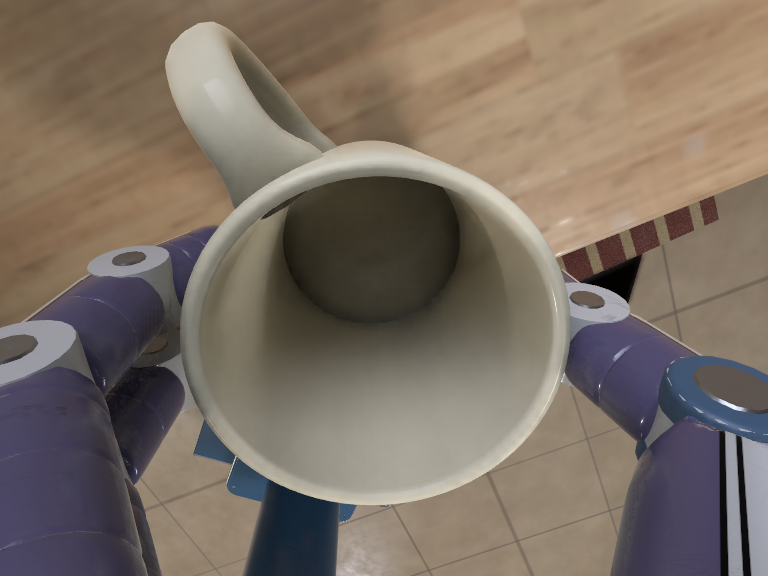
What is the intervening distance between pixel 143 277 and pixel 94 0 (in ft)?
0.47

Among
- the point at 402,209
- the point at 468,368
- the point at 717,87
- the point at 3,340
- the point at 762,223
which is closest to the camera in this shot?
the point at 3,340

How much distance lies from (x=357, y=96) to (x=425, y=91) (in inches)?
1.11

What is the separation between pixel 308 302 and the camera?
7.05 inches

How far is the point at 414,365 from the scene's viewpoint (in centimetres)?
15.2

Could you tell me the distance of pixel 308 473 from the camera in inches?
4.17

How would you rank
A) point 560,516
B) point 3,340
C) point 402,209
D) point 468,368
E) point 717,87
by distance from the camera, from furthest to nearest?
point 560,516, point 717,87, point 402,209, point 468,368, point 3,340

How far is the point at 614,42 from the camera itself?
0.18m

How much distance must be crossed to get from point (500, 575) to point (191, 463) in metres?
1.15

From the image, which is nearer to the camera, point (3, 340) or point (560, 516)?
point (3, 340)

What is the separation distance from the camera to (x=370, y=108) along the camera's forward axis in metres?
0.19

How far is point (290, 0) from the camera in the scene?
174 millimetres

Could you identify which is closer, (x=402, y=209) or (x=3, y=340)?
(x=3, y=340)

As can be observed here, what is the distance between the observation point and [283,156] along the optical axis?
8.9 centimetres

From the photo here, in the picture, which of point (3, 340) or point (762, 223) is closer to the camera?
point (3, 340)

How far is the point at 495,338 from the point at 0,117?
21.3 cm

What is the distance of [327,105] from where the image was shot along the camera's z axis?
188 mm

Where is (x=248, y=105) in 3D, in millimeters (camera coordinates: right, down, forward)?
(-25, -34, 85)

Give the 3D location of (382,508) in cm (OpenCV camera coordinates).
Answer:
(-0.5, 72.4, 148.6)

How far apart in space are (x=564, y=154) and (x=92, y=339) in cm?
19.0

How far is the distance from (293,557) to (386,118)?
80.5cm

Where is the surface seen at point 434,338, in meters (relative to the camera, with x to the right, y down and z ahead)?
(0.018, 0.018, 0.160)

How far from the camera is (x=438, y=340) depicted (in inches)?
6.18
